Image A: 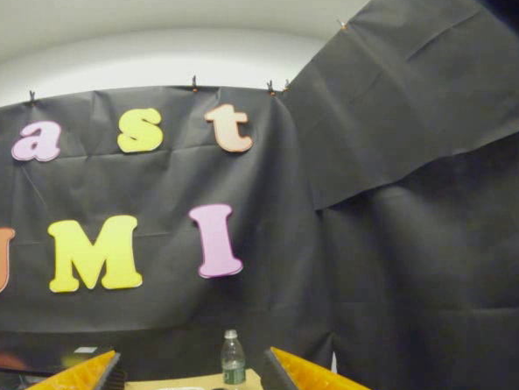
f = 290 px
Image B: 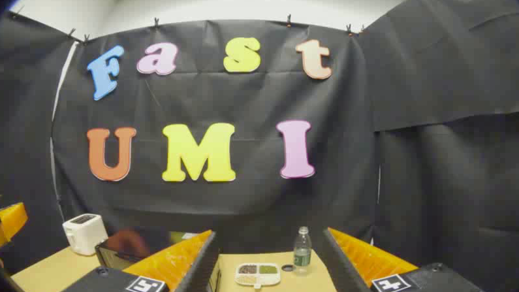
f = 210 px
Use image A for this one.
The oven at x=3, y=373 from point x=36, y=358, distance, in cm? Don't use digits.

Ten centimetres

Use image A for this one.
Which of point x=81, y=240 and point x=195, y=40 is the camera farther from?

Point x=195, y=40

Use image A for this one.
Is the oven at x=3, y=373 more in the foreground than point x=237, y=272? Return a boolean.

True

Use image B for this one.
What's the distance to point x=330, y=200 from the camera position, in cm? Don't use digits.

Ninety-seven centimetres

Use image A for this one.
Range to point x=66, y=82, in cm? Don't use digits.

One hundred nineteen centimetres

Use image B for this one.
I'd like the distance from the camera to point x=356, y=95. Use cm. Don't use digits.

One hundred five centimetres

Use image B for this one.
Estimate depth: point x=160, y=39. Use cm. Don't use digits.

One hundred centimetres

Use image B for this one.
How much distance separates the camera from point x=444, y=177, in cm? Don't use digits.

Fifty-three centimetres

